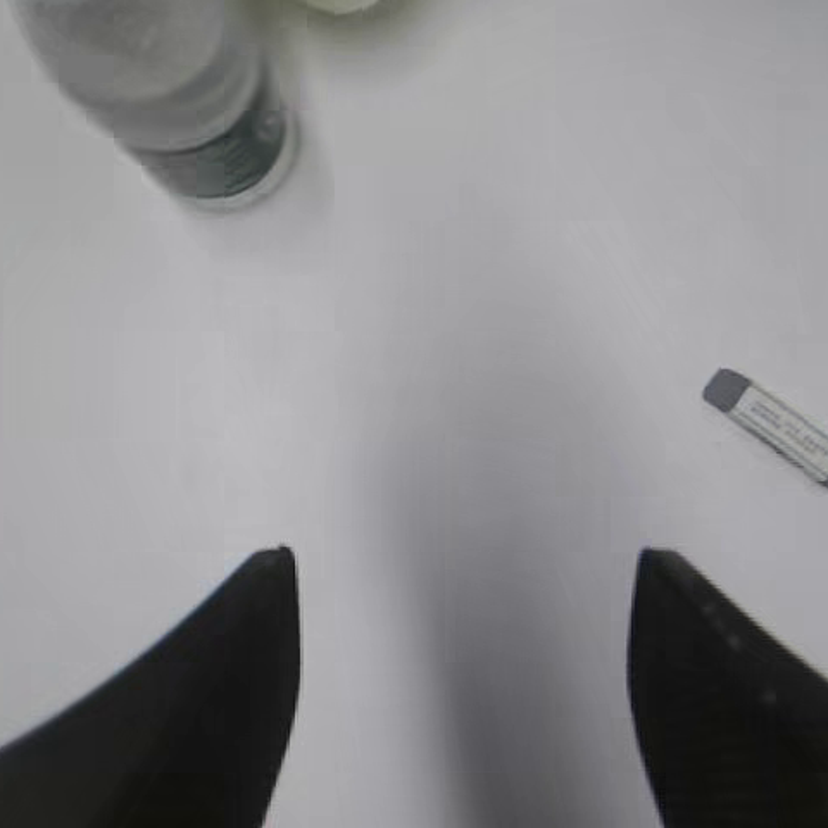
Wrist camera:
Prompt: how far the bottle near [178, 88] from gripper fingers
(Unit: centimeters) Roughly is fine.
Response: 17 centimeters.

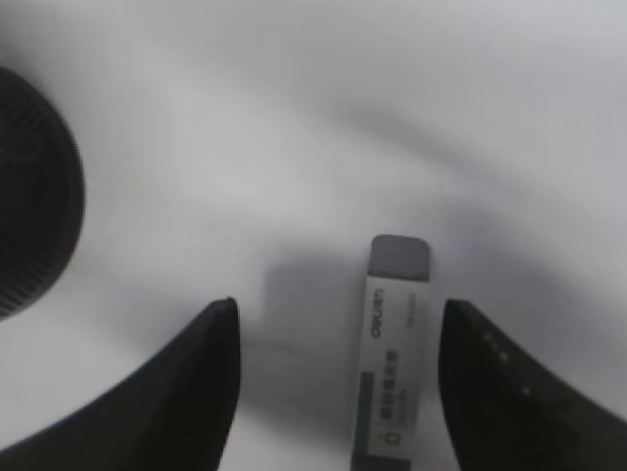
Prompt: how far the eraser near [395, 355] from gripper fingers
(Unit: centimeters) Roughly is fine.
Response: 2 centimeters.

